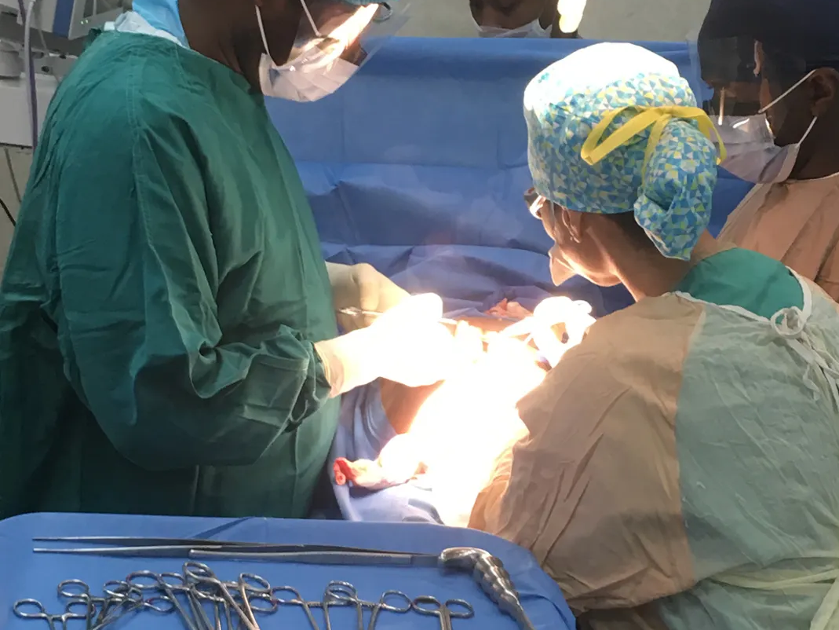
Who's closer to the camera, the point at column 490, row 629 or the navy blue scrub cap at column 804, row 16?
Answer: the point at column 490, row 629
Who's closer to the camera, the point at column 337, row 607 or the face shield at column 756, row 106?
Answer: the point at column 337, row 607
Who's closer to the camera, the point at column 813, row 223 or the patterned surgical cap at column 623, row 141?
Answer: the patterned surgical cap at column 623, row 141
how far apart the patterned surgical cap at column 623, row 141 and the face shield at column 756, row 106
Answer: Just about 0.65 m.
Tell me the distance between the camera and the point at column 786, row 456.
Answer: I'd estimate 1.98 m.
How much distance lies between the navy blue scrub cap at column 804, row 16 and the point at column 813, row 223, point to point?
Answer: That's roughly 0.29 m.
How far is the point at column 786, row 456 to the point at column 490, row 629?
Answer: Estimated: 0.36 m.
